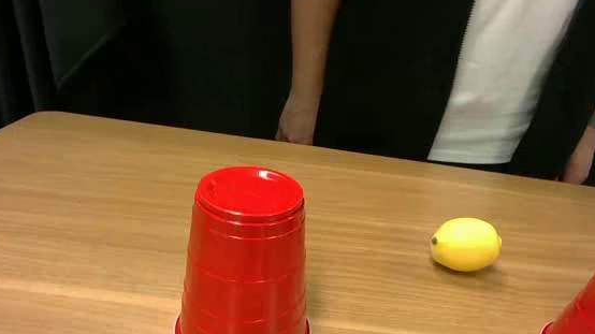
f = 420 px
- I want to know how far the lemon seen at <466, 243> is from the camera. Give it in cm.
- Approx. 36.9 centimeters.
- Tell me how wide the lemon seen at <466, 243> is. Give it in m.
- Approx. 0.061 meters.
